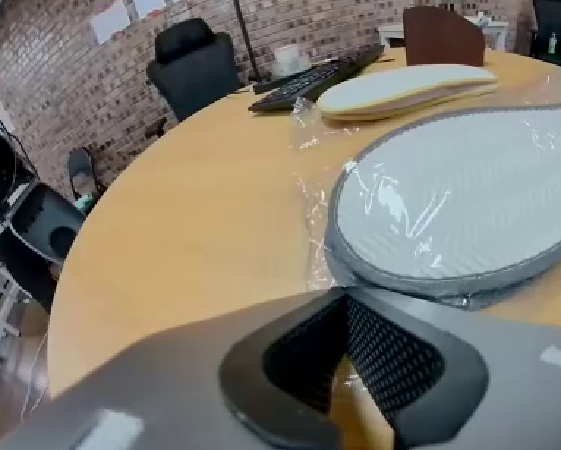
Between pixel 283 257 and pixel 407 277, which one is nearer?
pixel 407 277

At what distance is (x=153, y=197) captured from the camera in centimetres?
32.0

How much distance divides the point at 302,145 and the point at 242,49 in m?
1.580

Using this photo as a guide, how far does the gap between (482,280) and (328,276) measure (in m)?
0.089

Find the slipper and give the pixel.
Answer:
(491, 194)

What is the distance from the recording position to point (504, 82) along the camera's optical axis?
0.177 m

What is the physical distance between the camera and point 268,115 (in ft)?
1.205

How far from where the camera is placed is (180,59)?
3.508ft

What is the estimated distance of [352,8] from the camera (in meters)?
1.061

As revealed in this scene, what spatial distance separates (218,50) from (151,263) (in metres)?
1.377

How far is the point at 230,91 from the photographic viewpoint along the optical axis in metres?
1.205

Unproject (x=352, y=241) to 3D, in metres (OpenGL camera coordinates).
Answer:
(0.039, -0.010, -0.120)

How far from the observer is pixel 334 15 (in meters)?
1.111

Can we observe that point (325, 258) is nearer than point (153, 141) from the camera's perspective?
Yes

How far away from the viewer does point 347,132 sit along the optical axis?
0.754 feet

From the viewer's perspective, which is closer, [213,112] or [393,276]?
[393,276]

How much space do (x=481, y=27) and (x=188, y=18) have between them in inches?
68.43

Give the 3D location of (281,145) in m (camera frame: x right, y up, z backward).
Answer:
(-0.001, 0.098, -0.267)
